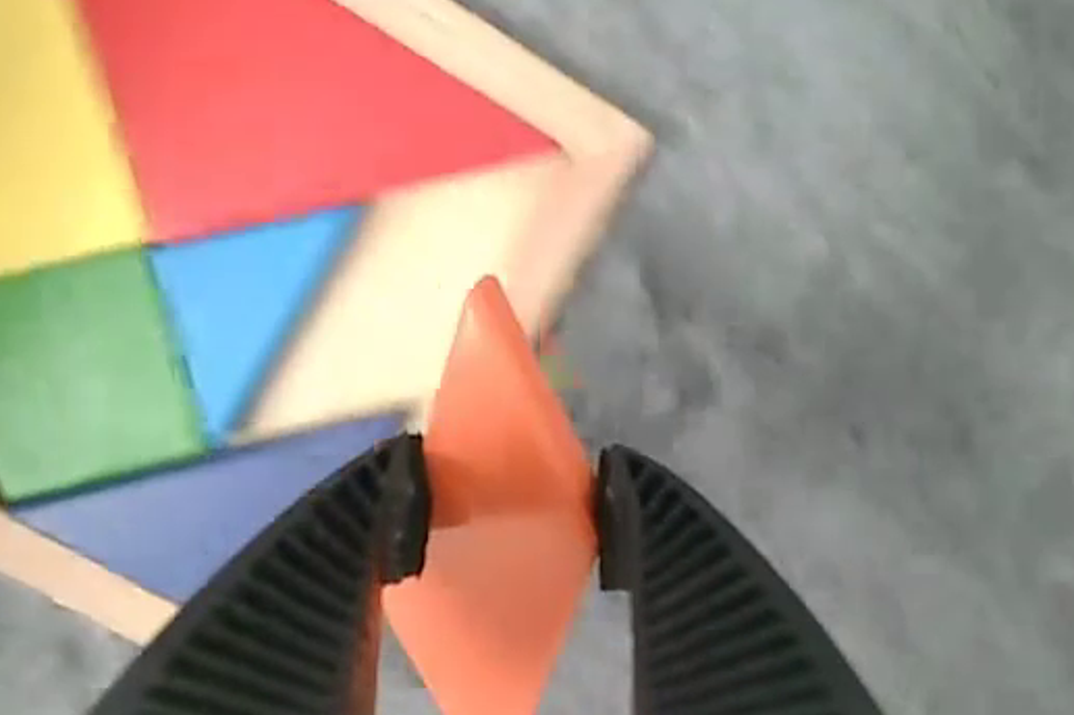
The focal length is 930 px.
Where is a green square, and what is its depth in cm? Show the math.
Location: (63, 352)
Opposite edges: (40, 269), (99, 479)
Apparent span = √((99 − 40)² + (479 − 269)²) = 218 px
Actual span ≈ 3.6 cm
Depth = focal length × actual span ÷ apparent span = 930 × 3.6 ÷ 218 = 15.4 cm
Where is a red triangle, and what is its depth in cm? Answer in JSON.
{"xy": [264, 104], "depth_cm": 15.3}
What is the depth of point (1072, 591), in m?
0.18
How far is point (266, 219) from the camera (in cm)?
15.6
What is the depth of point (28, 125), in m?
0.15
